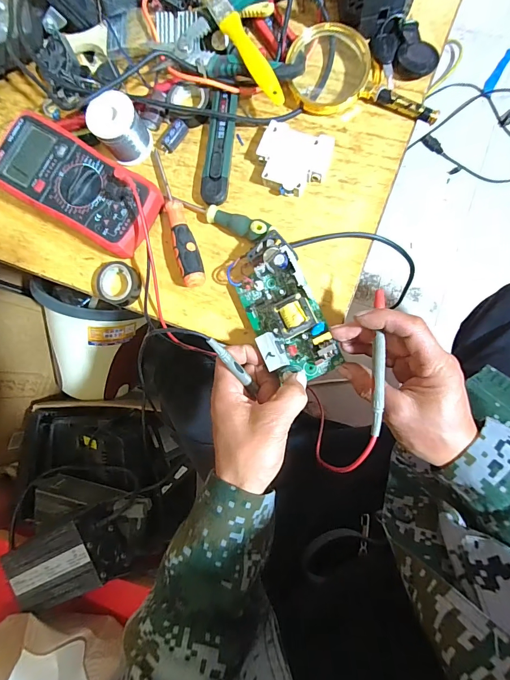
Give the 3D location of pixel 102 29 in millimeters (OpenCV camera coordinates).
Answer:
(-184, -374, 425)

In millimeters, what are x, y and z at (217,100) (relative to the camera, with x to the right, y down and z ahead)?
(-43, -271, 400)

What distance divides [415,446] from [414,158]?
868 mm

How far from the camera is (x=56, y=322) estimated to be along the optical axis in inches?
29.25

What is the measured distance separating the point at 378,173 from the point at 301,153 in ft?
0.28

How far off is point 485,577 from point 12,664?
69.9cm

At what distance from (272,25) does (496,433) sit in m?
0.49

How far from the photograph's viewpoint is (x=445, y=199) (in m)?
0.89

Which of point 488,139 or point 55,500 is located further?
point 488,139

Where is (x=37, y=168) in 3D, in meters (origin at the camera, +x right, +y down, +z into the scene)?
(-0.236, -0.186, 0.383)

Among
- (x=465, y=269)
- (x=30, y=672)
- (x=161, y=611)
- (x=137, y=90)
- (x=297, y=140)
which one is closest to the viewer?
(x=161, y=611)

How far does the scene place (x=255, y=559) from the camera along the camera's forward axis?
300 millimetres

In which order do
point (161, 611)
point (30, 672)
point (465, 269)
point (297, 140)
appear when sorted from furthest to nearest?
point (465, 269), point (30, 672), point (297, 140), point (161, 611)

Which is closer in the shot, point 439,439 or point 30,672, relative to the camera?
point 439,439

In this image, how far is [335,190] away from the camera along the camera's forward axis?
0.39 meters

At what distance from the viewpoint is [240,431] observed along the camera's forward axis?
297 millimetres

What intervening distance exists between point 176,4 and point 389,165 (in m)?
0.31

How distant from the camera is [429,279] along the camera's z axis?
0.89 meters

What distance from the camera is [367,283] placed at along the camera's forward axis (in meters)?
0.90

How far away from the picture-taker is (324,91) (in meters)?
0.40

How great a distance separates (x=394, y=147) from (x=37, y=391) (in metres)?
0.87

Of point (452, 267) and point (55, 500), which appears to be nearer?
point (55, 500)

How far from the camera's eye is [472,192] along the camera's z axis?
0.90 m
